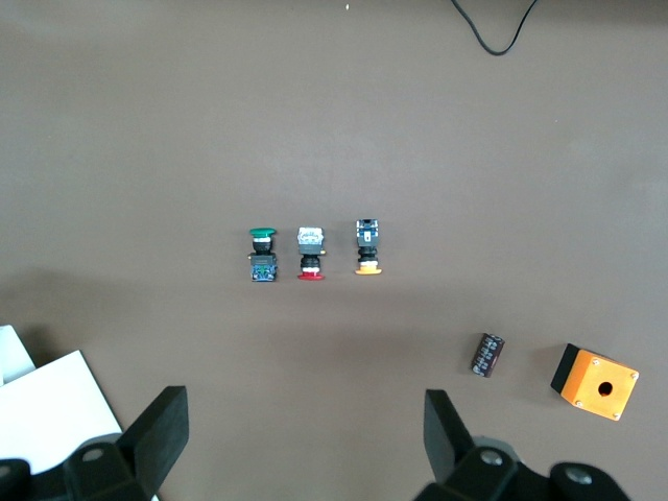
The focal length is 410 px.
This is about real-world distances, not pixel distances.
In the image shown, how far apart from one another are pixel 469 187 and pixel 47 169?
0.645 metres

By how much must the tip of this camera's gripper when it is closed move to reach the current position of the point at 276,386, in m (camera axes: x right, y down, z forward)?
(-0.086, 0.155, 0.480)

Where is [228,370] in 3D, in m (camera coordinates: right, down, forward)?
(-0.173, 0.188, 0.642)

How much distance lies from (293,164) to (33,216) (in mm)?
415

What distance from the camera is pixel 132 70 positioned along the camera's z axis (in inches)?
23.60

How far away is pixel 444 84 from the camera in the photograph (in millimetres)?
593

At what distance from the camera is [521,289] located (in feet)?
2.037

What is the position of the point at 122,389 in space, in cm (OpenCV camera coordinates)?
(-34.6, 22.3, 64.8)

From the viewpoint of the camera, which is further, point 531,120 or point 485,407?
point 485,407

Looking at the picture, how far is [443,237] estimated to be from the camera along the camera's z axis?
615mm

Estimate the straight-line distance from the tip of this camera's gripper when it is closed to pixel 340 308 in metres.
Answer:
0.467

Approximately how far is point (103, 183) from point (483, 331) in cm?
63.1

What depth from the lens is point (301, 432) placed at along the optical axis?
0.650 meters

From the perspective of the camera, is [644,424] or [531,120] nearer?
[531,120]

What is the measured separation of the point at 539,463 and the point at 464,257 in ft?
1.188

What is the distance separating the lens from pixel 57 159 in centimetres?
61.4

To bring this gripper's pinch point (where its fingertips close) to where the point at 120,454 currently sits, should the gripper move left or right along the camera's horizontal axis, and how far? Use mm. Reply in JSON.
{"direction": "left", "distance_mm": 49}

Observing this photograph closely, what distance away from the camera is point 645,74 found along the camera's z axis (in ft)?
1.927

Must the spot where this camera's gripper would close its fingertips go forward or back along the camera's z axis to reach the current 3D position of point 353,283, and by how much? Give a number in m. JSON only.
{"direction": "forward", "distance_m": 0.461}

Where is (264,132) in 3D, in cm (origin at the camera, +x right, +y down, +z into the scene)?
(-10.8, -18.0, 60.5)

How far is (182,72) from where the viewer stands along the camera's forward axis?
59.8 centimetres

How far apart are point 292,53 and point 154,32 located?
0.680ft

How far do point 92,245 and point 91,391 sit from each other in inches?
8.98

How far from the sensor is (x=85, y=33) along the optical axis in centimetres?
59.5
